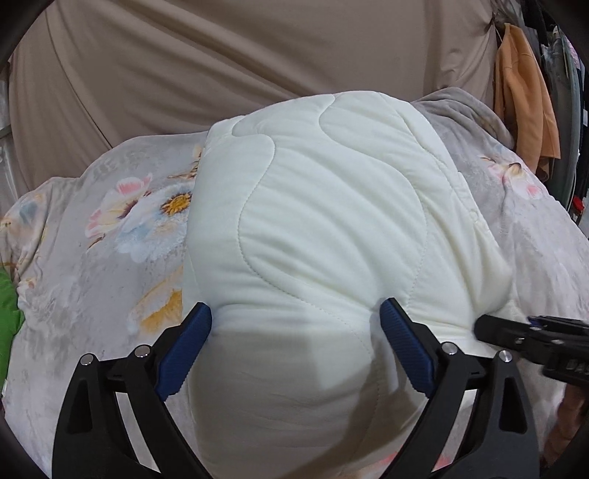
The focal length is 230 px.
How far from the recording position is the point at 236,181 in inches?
5.23

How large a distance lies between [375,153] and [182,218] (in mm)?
310

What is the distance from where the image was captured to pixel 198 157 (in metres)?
0.482

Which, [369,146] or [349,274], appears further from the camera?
[369,146]

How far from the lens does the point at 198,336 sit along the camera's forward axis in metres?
0.091

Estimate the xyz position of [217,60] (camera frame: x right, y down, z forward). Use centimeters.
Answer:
(-18.2, -42.7, 39.0)

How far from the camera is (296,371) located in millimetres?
94

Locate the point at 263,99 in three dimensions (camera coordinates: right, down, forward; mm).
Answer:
(-81, -372, 510)

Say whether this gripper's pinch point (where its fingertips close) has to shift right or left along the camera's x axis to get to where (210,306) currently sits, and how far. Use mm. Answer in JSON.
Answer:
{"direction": "left", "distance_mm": 44}

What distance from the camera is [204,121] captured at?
523 mm

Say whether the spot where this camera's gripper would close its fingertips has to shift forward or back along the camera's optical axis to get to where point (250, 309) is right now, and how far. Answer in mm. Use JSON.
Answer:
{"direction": "back", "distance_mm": 24}

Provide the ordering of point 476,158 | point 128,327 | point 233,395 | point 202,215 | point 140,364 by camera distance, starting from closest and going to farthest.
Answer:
1. point 140,364
2. point 233,395
3. point 202,215
4. point 128,327
5. point 476,158

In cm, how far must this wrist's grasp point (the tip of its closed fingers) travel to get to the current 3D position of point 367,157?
10.0

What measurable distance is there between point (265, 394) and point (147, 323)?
187 mm

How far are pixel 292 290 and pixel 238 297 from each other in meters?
0.027

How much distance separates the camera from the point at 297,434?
0.272ft

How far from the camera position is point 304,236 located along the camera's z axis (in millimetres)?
113

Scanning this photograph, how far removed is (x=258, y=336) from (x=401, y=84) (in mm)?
752

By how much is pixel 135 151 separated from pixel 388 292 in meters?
0.651

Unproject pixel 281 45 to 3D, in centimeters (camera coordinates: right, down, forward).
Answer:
(-2.9, -46.4, 39.1)

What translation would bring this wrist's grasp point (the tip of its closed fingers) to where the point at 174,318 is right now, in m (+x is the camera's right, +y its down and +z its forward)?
(-0.126, 0.046, 0.077)

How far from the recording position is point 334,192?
12.4 cm

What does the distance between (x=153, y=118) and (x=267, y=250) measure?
617 mm

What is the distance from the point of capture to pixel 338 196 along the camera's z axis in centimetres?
12.3

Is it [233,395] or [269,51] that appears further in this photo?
[269,51]

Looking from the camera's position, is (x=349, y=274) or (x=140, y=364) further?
(x=349, y=274)

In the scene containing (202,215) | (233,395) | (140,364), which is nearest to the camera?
(140,364)
